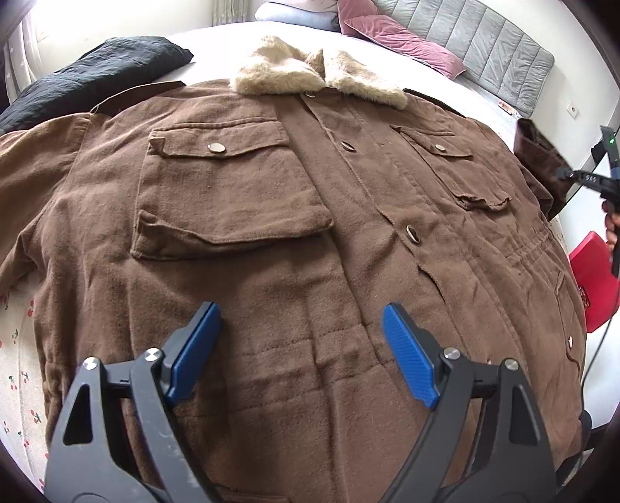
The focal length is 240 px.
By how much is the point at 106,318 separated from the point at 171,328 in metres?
0.038

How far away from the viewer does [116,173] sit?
0.453 feet

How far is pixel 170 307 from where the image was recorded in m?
0.103

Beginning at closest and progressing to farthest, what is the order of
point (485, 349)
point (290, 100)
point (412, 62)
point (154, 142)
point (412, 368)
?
point (412, 368), point (485, 349), point (154, 142), point (290, 100), point (412, 62)

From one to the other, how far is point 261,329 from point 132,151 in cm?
17.9

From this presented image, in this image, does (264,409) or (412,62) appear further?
(412,62)

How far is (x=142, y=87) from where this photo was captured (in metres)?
0.203

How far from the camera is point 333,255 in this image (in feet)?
0.453

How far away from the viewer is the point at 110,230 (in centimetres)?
11.2

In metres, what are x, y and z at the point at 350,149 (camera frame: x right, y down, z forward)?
(0.047, -0.092, 0.212)

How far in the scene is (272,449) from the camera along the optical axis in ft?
0.256

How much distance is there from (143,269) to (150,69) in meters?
0.419

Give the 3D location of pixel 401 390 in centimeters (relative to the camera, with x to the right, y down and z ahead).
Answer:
(5.1, 7.5, 9.8)

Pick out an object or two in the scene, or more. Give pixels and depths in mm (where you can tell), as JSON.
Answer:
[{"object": "black quilted garment", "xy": [97, 77]}, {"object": "tan fur collar", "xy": [310, 74], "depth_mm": 246}, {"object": "large brown coat", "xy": [240, 240], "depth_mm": 127}]

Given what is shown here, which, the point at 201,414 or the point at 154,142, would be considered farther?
the point at 154,142

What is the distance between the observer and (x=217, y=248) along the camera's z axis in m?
0.123

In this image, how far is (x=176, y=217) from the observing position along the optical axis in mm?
129

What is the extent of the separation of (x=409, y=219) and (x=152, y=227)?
0.172 meters
